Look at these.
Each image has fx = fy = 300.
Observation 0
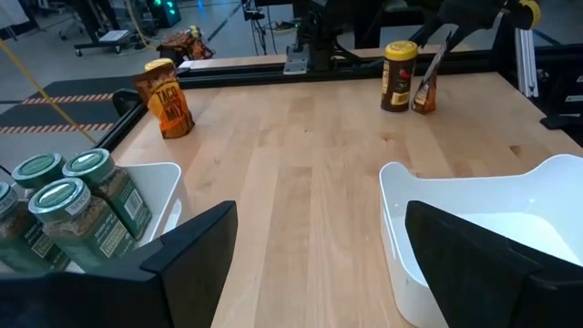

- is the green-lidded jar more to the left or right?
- Left.
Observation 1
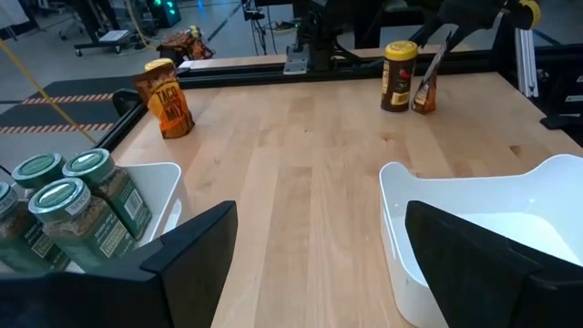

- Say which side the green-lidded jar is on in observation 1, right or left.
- Left.
